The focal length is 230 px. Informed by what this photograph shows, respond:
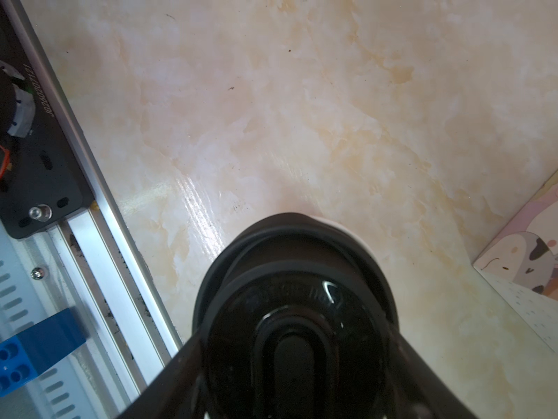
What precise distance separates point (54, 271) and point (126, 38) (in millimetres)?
198

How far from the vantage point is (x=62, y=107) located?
0.695 ft

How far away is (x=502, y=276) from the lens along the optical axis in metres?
0.173

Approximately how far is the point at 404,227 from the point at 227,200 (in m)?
0.159

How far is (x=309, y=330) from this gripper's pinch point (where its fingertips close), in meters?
0.020

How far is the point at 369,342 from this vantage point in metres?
0.079

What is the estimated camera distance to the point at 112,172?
0.697 feet

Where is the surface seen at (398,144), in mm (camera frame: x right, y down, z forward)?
(106, -54, 199)

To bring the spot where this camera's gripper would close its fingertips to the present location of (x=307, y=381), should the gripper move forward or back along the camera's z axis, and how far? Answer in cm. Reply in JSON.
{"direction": "back", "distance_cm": 1.8}

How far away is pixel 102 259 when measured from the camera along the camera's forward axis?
219mm

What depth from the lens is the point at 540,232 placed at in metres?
0.165

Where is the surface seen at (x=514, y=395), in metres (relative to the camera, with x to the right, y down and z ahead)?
(0.217, 0.160, 0.209)

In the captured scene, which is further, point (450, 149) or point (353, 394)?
point (450, 149)

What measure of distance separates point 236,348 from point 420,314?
0.195 meters

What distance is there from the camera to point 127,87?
0.207 meters

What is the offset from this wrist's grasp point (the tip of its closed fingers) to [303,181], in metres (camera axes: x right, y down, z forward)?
(0.017, -0.070, 0.109)

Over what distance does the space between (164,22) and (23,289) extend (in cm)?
24.9

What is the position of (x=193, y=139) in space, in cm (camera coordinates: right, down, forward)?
(-7.4, -5.7, 20.8)

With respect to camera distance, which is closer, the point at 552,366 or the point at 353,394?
the point at 353,394

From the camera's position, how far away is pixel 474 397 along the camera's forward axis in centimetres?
21.1

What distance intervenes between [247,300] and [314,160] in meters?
0.146

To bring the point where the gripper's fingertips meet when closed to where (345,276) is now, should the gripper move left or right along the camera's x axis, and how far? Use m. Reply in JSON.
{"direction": "right", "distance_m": 0.017}

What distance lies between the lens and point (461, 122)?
19.5 cm

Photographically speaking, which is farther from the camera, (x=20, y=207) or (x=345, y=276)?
(x=20, y=207)

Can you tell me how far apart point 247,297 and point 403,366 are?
53mm
